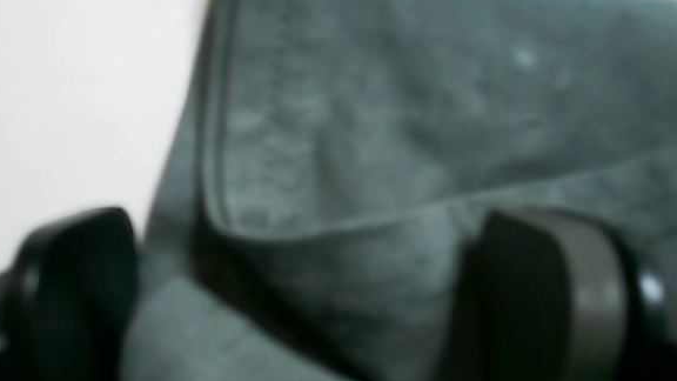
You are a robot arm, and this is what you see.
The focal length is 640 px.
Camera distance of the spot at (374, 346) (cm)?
Approximately 10 cm.
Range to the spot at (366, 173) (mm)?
Approximately 106 mm.
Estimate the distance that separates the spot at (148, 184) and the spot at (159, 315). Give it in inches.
Approximately 1 in.
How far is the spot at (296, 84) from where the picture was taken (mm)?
Approximately 106 mm.
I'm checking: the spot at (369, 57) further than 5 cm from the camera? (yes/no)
Yes.
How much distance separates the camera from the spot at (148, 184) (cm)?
Approximately 11 cm.
